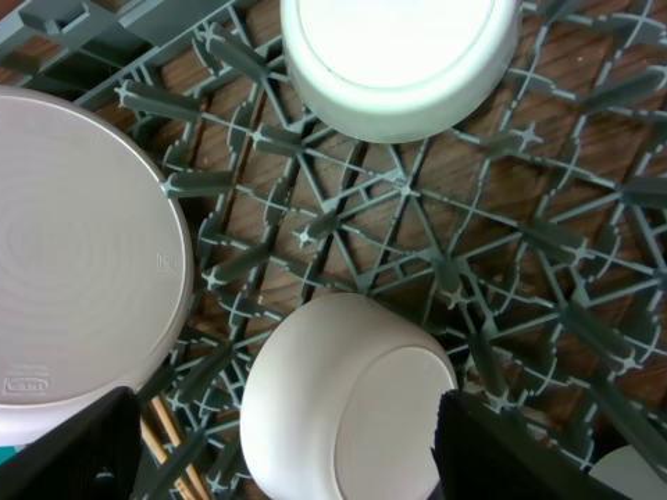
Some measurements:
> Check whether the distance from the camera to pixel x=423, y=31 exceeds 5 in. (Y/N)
Y
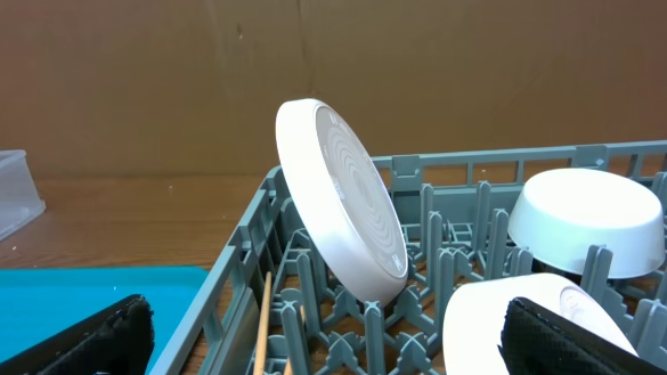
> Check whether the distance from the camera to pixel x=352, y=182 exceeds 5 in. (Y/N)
Y
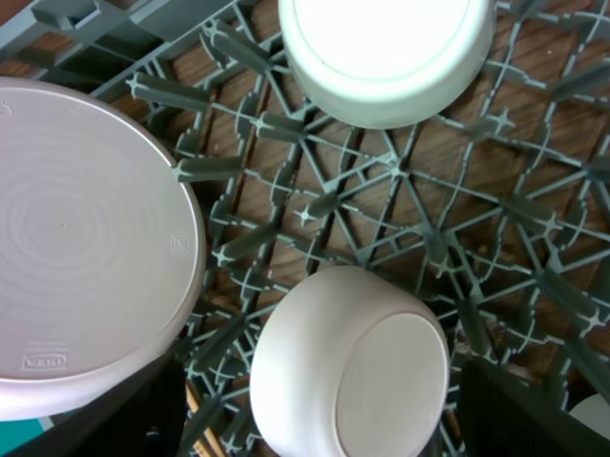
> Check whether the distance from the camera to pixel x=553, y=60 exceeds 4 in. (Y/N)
Y
